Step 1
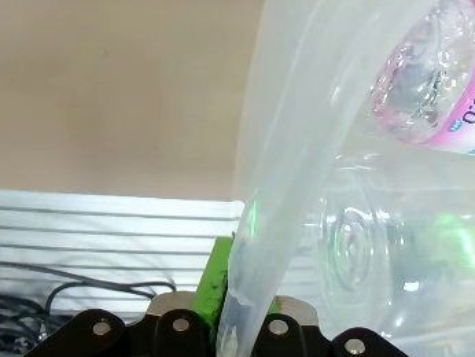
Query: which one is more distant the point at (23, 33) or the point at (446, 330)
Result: The point at (23, 33).
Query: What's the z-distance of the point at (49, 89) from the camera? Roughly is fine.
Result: 30 cm.
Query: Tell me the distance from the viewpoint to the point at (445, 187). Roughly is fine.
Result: 24 cm.
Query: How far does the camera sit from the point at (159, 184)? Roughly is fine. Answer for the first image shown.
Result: 37 cm.
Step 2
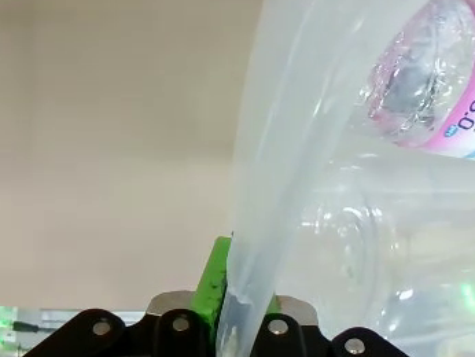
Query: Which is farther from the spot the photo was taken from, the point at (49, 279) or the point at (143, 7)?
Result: The point at (49, 279).
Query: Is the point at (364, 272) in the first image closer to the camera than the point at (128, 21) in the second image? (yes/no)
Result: Yes.
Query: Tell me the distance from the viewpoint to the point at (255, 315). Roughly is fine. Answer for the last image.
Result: 12 cm.
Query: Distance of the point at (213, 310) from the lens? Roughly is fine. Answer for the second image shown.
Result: 12 cm.
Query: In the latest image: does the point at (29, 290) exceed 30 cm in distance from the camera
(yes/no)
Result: Yes.
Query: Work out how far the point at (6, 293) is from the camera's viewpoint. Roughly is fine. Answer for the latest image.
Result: 40 cm.
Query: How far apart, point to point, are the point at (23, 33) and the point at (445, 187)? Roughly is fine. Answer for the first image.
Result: 26 cm.
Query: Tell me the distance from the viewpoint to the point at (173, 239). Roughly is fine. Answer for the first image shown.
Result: 60 cm.
